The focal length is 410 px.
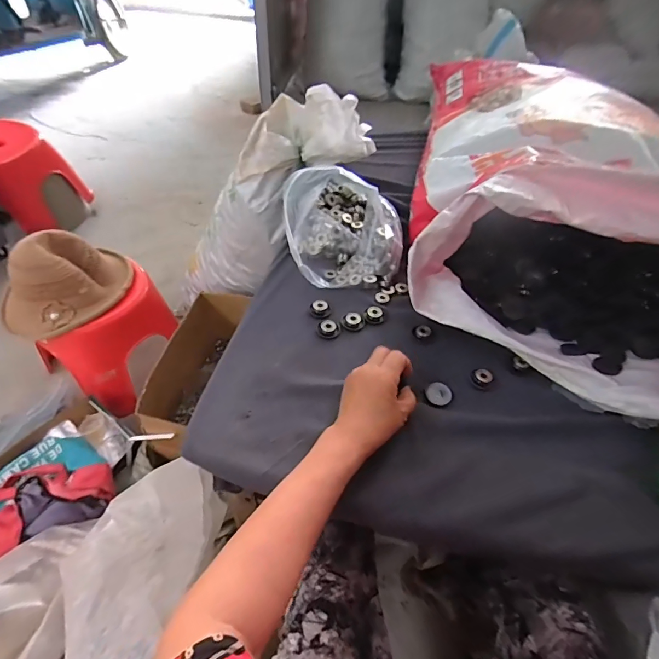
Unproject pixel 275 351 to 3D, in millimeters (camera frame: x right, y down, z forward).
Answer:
(-74, 30, 561)

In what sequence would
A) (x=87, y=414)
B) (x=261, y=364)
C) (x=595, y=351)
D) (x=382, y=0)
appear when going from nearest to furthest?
1. (x=261, y=364)
2. (x=595, y=351)
3. (x=87, y=414)
4. (x=382, y=0)

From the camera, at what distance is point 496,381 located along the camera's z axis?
1.778ft

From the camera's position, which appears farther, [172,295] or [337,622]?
[172,295]

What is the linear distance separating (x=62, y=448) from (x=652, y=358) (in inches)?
41.45

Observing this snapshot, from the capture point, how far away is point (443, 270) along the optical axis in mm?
650

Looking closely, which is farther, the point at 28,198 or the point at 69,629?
the point at 28,198

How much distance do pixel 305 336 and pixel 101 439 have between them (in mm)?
648

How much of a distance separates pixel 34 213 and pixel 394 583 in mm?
1568

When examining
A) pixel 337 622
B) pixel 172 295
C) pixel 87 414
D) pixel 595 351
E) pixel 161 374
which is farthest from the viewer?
pixel 172 295

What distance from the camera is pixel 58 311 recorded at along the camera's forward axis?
868 millimetres

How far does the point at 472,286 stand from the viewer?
2.121 ft

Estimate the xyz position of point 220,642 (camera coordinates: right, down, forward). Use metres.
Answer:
(-0.072, 0.207, 0.271)

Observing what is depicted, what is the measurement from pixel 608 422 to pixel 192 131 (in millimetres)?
2211

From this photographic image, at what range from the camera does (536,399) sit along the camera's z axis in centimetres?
53.7

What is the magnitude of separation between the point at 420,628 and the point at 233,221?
886 millimetres

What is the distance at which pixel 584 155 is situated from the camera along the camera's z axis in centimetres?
70.6

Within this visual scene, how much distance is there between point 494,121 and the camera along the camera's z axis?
0.758 meters

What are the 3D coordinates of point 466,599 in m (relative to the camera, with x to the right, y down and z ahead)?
(0.198, 0.390, 0.593)

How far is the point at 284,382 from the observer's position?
525mm

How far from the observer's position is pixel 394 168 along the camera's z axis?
1053mm

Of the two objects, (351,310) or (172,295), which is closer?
(351,310)

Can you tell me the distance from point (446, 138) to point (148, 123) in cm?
195.3
